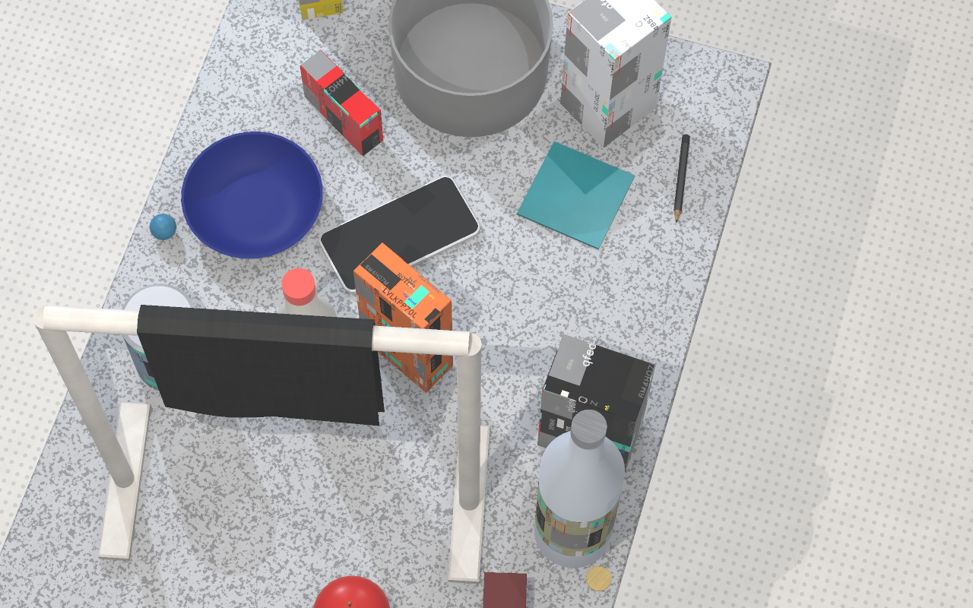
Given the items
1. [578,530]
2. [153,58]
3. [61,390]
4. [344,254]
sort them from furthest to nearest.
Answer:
[153,58], [61,390], [344,254], [578,530]

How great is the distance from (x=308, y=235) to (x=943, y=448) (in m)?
1.266

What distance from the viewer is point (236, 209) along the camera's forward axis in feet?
7.081

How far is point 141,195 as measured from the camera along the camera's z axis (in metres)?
3.194

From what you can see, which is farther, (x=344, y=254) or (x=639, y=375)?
(x=344, y=254)

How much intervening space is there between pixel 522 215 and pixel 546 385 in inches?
11.48

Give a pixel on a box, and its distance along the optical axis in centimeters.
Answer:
(404, 306), 193.7 centimeters

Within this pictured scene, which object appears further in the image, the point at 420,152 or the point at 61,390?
the point at 61,390

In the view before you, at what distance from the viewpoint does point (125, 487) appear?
2.030 meters

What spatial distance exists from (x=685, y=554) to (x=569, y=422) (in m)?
1.054

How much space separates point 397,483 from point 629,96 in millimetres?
462

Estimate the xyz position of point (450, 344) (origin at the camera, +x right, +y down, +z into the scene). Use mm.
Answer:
(-29, 32, 1643)

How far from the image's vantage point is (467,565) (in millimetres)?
2002

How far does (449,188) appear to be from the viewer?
7.103 feet

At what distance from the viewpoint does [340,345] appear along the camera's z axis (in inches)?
64.58

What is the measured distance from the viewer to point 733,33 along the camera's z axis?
331.4 cm

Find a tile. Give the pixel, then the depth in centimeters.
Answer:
[575, 194], 216.9 centimeters

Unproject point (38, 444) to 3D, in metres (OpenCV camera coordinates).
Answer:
(-0.655, 0.206, 3.034)

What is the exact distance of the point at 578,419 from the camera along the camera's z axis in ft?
5.756
